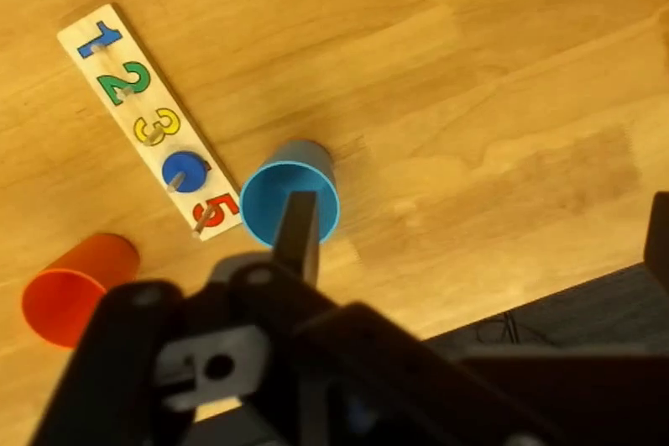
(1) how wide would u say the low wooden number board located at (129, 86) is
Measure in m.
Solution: It's about 0.055 m across.
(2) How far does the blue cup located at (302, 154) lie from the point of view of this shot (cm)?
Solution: The camera is 49.9 cm from the blue cup located at (302, 154).
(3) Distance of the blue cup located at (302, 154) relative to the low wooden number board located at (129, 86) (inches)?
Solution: It comes to 6.4 in.
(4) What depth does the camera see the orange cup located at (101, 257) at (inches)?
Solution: About 20.9 in.
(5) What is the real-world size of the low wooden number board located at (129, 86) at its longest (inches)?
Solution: Around 8.5 in, longest side.
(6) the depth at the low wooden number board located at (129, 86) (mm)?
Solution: I'd estimate 521 mm.
